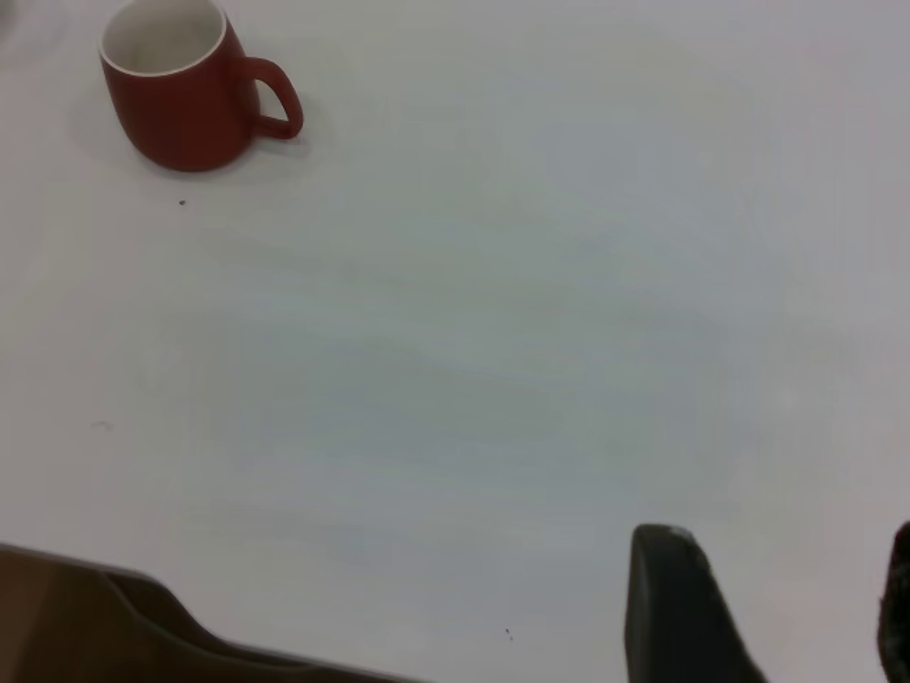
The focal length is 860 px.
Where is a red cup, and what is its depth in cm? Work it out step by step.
Pixel: (178, 86)
Opposite edges: (116, 109), (246, 55)
Apparent size = √((246 - 116)² + (109 - 55)²) = 141 px
Actual size ≈ 9.0 cm
Depth = focal length · actual size / apparent size = 860 · 9.0 / 141 = 54.9 cm
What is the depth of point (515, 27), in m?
0.658
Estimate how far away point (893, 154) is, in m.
0.588
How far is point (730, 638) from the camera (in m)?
0.093
